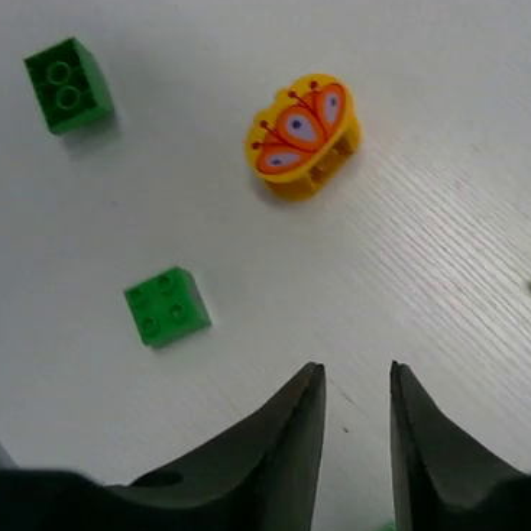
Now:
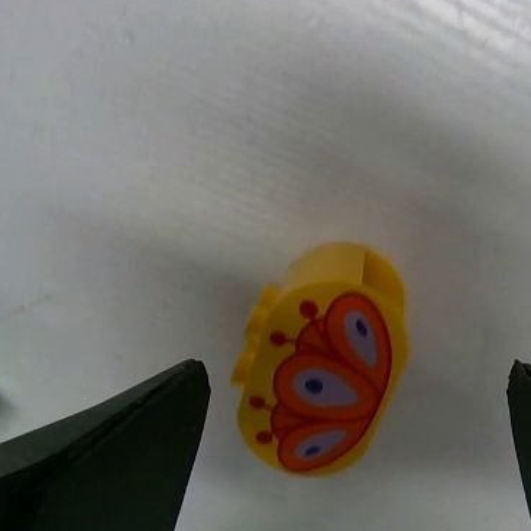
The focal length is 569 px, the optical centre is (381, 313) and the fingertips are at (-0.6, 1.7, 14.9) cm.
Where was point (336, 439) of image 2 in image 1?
[291, 159]
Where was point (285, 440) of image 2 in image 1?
[266, 151]
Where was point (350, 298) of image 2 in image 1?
[335, 86]
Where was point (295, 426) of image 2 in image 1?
[275, 144]
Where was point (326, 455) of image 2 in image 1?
[281, 167]
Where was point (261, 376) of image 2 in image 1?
[273, 112]
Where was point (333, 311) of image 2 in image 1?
[324, 90]
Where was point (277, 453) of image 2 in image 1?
[257, 157]
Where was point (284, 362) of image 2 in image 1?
[288, 107]
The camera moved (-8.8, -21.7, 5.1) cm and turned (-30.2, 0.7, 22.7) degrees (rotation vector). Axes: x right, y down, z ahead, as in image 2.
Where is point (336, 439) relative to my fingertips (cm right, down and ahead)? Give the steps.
Same point in image 1: (291, 159)
Lens distortion: small
Without the rotation = (291, 159) rotated by (30.2, -0.7, -22.7) degrees = (109, -176)
Parallax in y = -176 − 439 = -615 px
Pixels from centre = -176 − 313 = -489 px
Depth = (focal length × move down − pixels from centre × move ahead) / parallax = (569 × (-21.7) − (-489) × 5.1) / (-615) = (-12347.3 − (-2493.9)) / (-615) = -9853.4 / (-615) = 16.0 cm
Right of the camera = (x − centre x) × depth / focal length = (336 − 381) × 16.0 / 569 = -1.3 cm
Down from the camera = (y − centre y) × depth / focal length = (439 − 313) × 16.0 / 569 = 3.5 cm
From the fingertips = (right, down, depth) − fingertips = (-1.3, 3.5, 16.0) − (-0.6, 1.7, 14.9) = (-0.7, 1.8, 1.1) cm
Would the fingertips close on that exact spot? no
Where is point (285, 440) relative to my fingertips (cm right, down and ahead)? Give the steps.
Same point in image 1: (266, 151)
Lens distortion: small
Without the rotation = (266, 151) rotated by (30.2, -0.7, -22.7) degrees = (73, -174)
Parallax in y = -174 − 440 = -614 px
Pixels from centre = -174 − 313 = -487 px
Depth = (focal length × move down − pixels from centre × move ahead) / parallax = (569 × (-21.7) − (-487) × 5.1) / (-614) = (-12347.3 − (-2483.7)) / (-614) = -9863.6 / (-614) = 16.1 cm
Right of the camera = (x − centre x) × depth / focal length = (285 − 381) × 16.1 / 569 = -2.7 cm
Down from the camera = (y − centre y) × depth / focal length = (440 − 313) × 16.1 / 569 = 3.6 cm
From the fingertips = (right, down, depth) − fingertips = (-2.7, 3.6, 16.1) − (-0.6, 1.7, 14.9) = (-2.1, 1.9, 1.2) cm
Would the fingertips close on that exact spot? no
